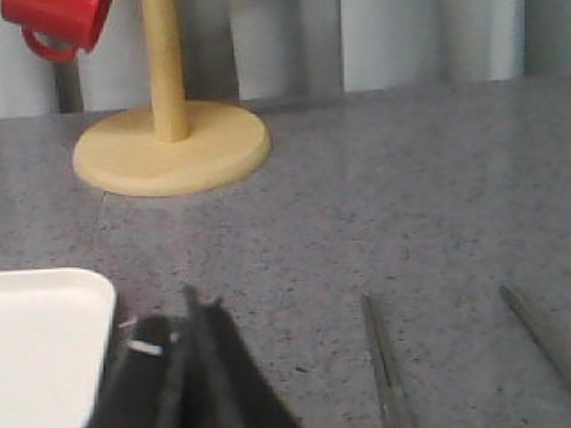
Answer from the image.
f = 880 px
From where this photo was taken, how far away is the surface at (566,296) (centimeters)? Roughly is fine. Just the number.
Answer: 48
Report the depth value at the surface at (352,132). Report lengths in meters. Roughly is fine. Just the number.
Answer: 0.67
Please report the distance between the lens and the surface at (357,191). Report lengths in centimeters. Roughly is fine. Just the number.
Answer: 59
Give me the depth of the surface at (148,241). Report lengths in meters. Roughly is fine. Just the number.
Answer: 0.54
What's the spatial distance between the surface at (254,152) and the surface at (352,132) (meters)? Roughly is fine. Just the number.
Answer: 0.09
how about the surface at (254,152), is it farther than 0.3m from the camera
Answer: yep
